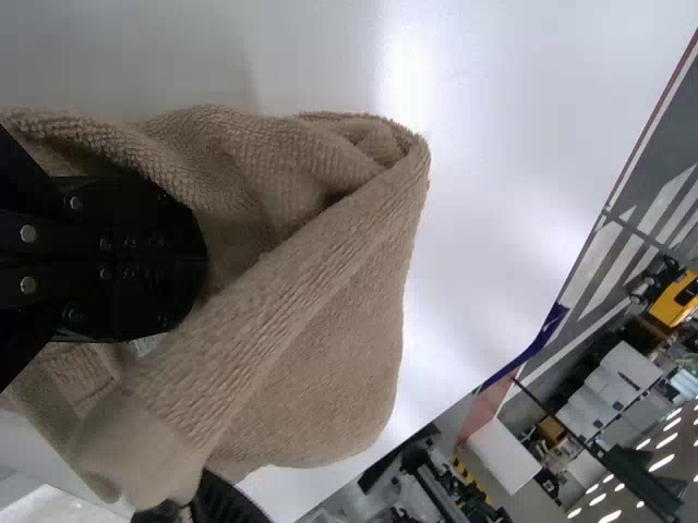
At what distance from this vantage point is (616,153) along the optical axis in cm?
45.2

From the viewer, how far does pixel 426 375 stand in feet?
1.833

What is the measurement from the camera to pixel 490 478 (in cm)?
597.4

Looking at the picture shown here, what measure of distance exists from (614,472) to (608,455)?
163 millimetres

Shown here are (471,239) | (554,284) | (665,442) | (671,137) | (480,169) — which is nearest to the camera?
(480,169)

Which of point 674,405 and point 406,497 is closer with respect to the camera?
point 406,497

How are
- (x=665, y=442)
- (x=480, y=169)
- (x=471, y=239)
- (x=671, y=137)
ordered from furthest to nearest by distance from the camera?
(x=665, y=442) > (x=671, y=137) > (x=471, y=239) > (x=480, y=169)

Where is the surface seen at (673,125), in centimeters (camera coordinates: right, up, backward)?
(231.0, 93.6, -301.1)

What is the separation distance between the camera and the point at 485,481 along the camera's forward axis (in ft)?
19.672

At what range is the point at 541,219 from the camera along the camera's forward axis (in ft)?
1.462

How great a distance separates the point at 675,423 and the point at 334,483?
962.0 centimetres

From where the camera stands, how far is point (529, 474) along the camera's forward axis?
602.6cm

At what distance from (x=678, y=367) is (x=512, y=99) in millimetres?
9549

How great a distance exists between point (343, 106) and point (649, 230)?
5498 millimetres

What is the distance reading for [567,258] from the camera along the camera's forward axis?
583mm

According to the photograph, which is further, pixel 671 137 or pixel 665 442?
pixel 665 442

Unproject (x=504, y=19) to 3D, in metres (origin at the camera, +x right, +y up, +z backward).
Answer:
(0.087, 0.133, -0.236)

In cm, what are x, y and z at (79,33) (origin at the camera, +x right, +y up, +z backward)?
(-8.7, 7.2, -13.6)

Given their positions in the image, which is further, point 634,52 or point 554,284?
point 554,284

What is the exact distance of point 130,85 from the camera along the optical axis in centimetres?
15.4

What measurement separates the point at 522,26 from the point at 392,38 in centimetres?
9.7

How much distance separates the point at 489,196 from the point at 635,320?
362.66 inches

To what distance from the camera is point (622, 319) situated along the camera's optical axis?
25.064 feet
